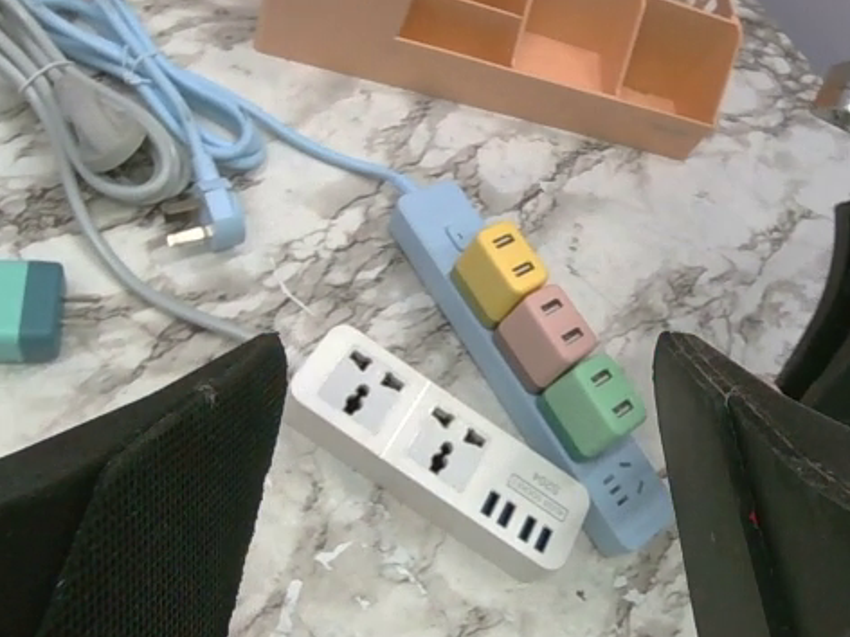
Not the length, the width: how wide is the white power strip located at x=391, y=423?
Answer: 5.4 centimetres
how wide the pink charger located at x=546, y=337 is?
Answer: 4.5 centimetres
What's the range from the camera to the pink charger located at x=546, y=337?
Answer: 38.5 centimetres
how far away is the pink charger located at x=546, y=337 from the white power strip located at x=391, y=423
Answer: 8.6 centimetres
